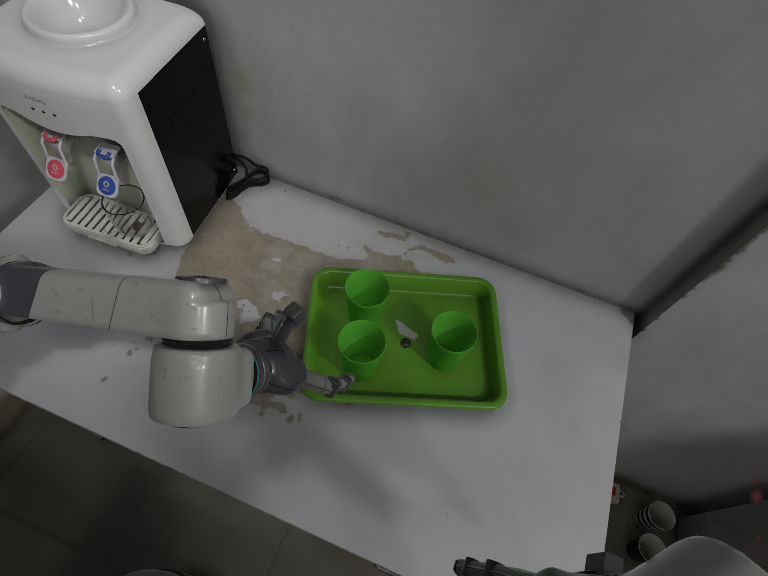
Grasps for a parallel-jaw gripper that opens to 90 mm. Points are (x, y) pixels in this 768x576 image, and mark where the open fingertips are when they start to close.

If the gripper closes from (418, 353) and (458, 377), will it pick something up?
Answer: No

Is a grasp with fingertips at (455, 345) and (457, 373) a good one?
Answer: Yes

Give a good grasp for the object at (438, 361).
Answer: [[421, 340], [468, 366]]

